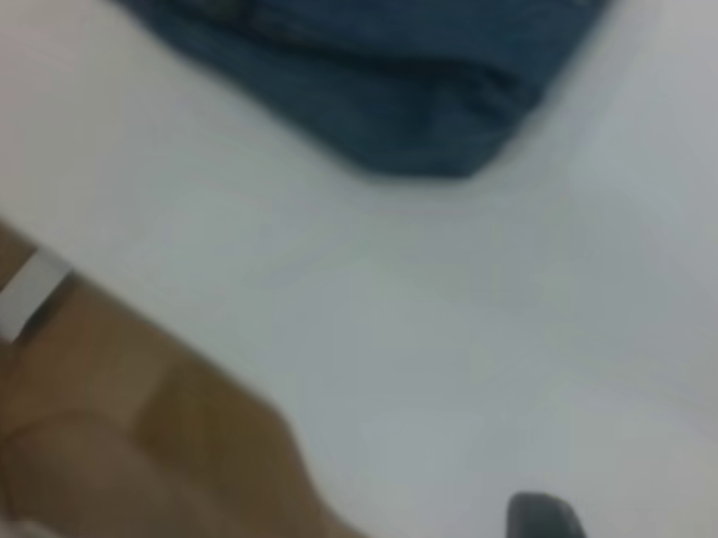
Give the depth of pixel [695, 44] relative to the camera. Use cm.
45.4cm
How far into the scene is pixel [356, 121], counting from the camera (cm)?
45.2cm
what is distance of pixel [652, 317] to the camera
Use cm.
41.1cm
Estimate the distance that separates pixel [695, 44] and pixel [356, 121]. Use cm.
16.5cm
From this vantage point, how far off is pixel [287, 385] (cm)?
41.6cm
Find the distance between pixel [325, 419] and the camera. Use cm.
40.9cm
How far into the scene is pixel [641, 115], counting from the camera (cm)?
44.4cm
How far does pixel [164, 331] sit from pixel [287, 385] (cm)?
6.3cm
